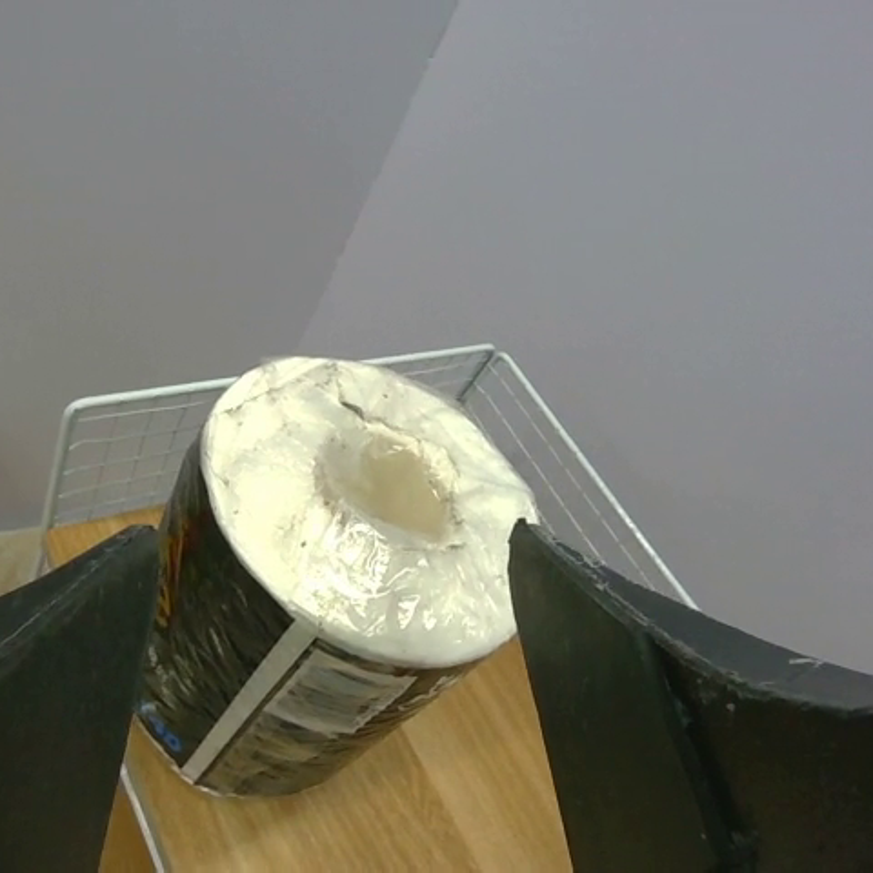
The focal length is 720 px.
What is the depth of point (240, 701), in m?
0.184
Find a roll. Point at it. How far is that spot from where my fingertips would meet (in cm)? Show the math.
Where the fingertips would meet: at (331, 533), depth ≈ 14.9 cm
Roll: at (342, 513), depth ≈ 17.6 cm
Ahead = object depth - fingertip depth = 17.6 - 14.9 = 2.7 cm
Right of the fingertips ≈ 0.3 cm
Down from the fingertips ≈ -0.2 cm
Distance = √(ahead² + right² + down²) = √(2.7² + 0.3² + (-0.2)²) = 2.7 cm
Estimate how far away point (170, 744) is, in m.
0.217
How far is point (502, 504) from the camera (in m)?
0.203
